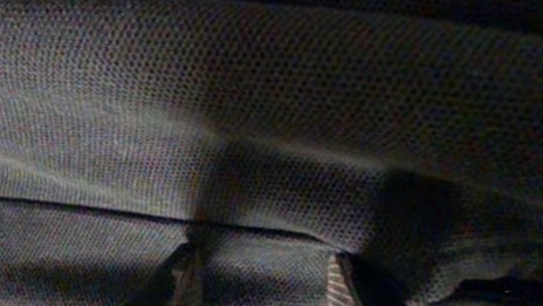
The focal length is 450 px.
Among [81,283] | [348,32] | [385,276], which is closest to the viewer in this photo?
[348,32]

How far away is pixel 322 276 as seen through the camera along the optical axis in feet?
0.307

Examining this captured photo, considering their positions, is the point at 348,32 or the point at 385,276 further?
the point at 385,276

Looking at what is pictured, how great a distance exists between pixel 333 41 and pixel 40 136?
55 millimetres

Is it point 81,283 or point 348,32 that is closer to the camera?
point 348,32

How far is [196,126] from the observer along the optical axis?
7.1 cm

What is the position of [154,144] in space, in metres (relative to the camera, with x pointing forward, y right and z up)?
(0.078, -0.021, 0.002)

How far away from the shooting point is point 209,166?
0.080 meters

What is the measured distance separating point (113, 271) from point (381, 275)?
6.0 cm

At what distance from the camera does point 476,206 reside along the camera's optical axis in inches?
2.92

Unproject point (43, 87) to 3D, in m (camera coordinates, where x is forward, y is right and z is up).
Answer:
(0.069, -0.036, 0.010)

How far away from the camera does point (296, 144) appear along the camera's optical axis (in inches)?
2.77

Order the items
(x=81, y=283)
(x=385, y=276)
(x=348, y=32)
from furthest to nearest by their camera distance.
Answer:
(x=81, y=283) → (x=385, y=276) → (x=348, y=32)

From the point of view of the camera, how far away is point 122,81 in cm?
6.5

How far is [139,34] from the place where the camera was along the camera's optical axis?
0.063m

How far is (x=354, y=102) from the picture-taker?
0.203ft

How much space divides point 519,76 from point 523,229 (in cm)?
2.9

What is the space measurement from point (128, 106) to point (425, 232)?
5.3 centimetres

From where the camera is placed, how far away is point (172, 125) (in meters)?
0.072

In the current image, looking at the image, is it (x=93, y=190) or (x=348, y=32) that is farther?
(x=93, y=190)

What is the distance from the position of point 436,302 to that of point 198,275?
0.046 meters

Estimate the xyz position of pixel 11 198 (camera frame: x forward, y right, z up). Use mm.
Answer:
(101, -59, -10)
